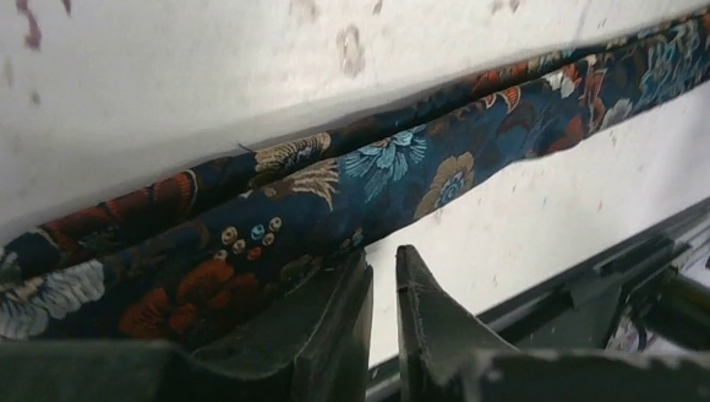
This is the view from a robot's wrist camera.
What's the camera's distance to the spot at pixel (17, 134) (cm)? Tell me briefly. The camera sees the spot at pixel (17, 134) at a depth of 8.5 centimetres.
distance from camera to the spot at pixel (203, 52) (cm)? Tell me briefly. The camera sees the spot at pixel (203, 52) at a depth of 9.9 centimetres.
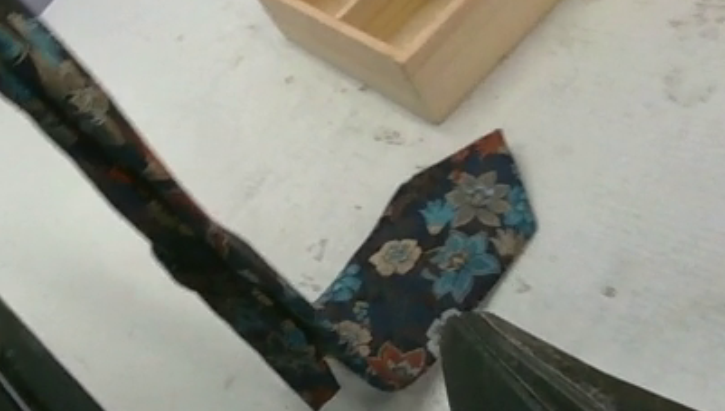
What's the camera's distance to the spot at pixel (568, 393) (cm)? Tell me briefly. The camera sees the spot at pixel (568, 393) at a depth of 10.3 centimetres.
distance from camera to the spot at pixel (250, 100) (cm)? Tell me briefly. The camera sees the spot at pixel (250, 100) at a depth of 53.8 centimetres.
